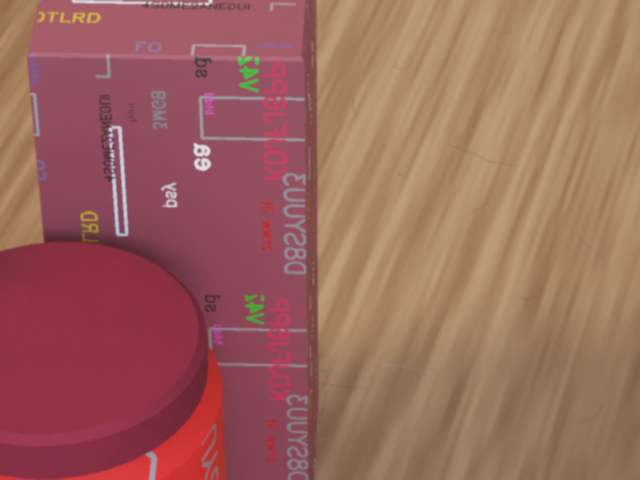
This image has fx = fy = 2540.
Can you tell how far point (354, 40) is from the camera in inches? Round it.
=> Roughly 38 inches.
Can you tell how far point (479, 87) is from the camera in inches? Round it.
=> Roughly 37 inches.
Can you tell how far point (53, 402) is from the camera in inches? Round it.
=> Roughly 24 inches.
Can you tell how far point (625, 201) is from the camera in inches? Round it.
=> Roughly 35 inches.
